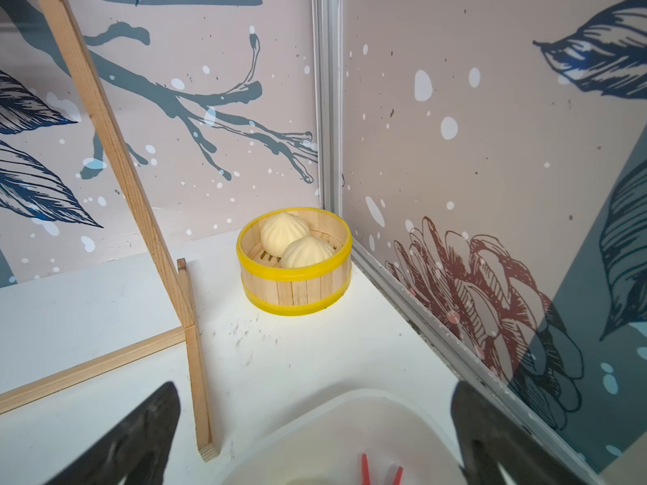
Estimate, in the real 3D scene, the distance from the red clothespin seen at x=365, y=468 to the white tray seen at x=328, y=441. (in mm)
37 mm
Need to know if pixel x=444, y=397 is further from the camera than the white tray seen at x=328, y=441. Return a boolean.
true
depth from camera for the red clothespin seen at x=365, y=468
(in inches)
8.2 in
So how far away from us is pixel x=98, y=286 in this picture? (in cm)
39.9 cm
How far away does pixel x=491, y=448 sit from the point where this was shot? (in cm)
7.5 cm
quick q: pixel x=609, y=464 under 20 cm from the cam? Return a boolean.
false
